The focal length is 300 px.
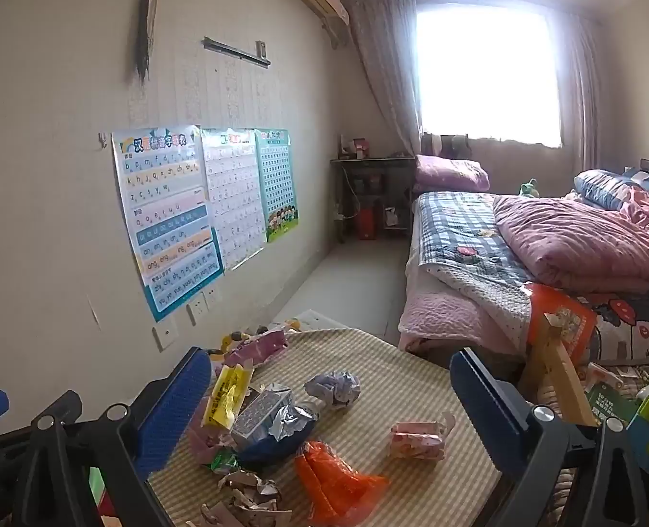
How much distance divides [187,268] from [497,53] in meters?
3.018

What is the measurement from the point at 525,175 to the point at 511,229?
89.14 inches

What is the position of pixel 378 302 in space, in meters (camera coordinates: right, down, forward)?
(0.279, 0.205, 1.512)

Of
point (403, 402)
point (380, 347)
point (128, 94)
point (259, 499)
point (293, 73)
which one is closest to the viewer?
point (259, 499)

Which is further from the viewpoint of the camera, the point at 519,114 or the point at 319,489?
the point at 519,114

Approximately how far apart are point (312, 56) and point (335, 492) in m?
2.748

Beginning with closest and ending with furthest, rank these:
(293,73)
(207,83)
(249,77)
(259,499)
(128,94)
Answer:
1. (259,499)
2. (128,94)
3. (207,83)
4. (249,77)
5. (293,73)

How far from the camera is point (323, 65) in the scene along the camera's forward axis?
2360mm

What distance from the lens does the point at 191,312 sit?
0.993 m

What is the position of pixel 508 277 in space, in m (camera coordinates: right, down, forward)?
(0.409, 0.030, 0.568)

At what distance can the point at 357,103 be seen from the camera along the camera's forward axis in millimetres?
2454

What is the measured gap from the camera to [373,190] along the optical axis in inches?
101.31

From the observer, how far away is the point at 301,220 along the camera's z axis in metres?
1.989

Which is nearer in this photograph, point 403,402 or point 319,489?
point 319,489

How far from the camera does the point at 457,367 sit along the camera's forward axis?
9.9 cm

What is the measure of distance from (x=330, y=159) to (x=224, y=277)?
69.23 inches

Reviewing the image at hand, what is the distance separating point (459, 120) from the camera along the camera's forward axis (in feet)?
7.588

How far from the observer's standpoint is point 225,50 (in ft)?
3.403

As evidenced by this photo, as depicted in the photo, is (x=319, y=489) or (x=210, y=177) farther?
(x=210, y=177)

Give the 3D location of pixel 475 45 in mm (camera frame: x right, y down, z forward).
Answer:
(1382, -2038, 1915)

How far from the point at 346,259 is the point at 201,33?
1.649 m

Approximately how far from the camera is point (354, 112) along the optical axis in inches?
98.57

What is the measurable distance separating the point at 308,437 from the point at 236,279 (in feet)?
3.301
